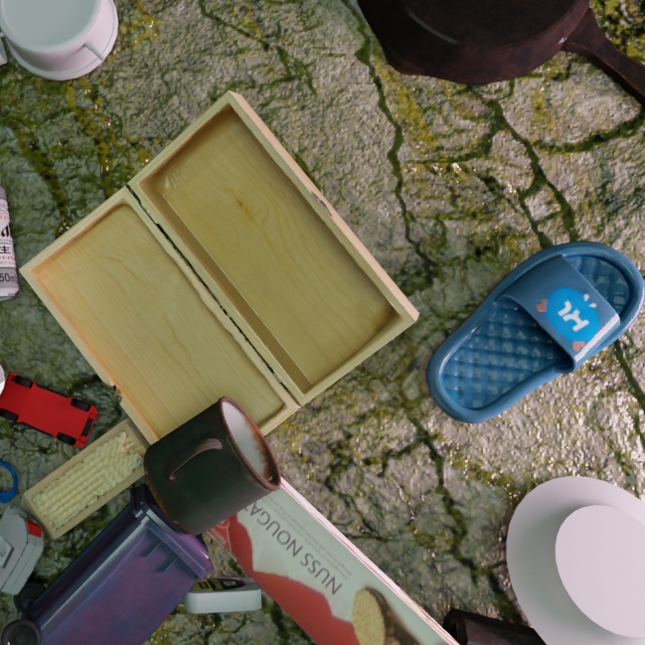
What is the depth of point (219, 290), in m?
0.752
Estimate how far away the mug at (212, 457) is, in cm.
71.7
